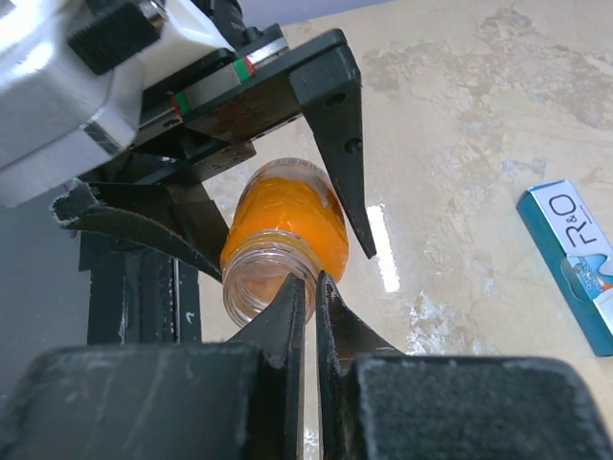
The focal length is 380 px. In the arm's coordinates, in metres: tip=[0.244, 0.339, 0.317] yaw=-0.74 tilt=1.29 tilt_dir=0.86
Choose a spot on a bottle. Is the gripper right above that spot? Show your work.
Bottle: pixel (288, 230)
Where the gripper would land: (342, 356)
Gap right in the picture ≈ -0.009 m
Gap up in the picture ≈ 0.020 m
Picture right, in the arm's axes = (cos(yaw), sin(yaw)) = (cos(-0.74), sin(-0.74)) = (0.738, -0.674)
Picture up, in the arm's axes = (-sin(yaw), cos(yaw)) = (0.674, 0.738)
Move = gap right * picture right + gap up * picture up = -0.009 * (0.738, -0.674) + 0.020 * (0.674, 0.738) = (0.007, 0.021) m
Target = tip + move = (0.244, 0.339) + (0.007, 0.021) = (0.251, 0.360) m
Length of the move = sqrt(0.007^2 + 0.021^2) = 0.022 m
Lined up (within 0.02 m)? 0.022 >= 0.02, so no
